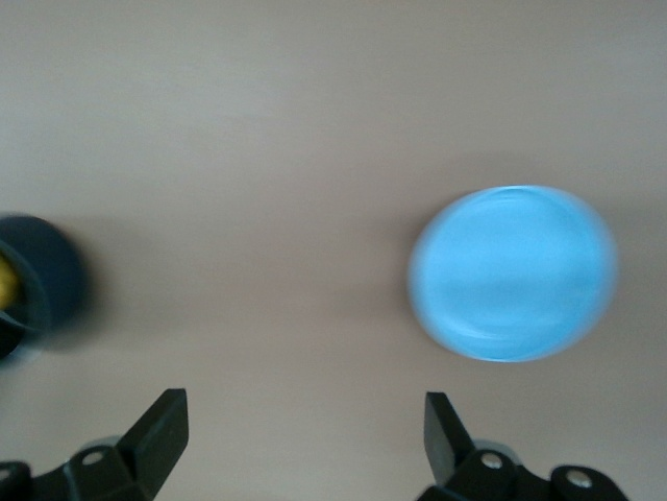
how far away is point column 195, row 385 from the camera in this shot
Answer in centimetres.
53.1 centimetres.
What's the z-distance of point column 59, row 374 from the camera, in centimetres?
54.3 centimetres.
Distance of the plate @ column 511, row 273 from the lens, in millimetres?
458 millimetres.
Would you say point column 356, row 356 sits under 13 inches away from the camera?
No.
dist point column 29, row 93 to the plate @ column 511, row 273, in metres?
0.585 metres.
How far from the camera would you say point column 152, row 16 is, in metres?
0.426 metres.
